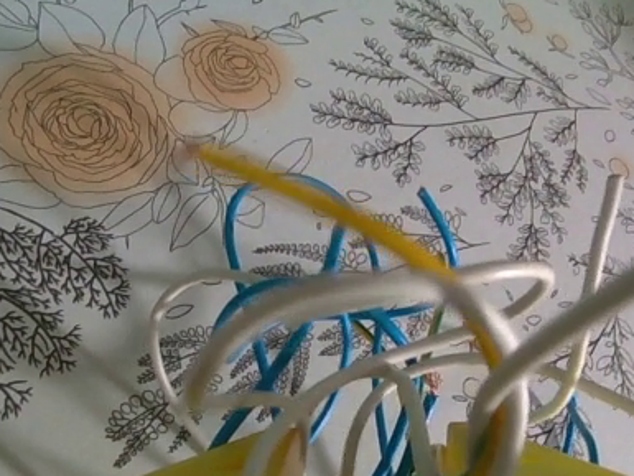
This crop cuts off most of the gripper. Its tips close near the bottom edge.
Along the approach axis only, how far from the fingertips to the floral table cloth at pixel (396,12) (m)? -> 0.151
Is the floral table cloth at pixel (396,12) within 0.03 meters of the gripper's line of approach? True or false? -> false
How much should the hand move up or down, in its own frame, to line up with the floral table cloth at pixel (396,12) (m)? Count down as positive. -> -0.042
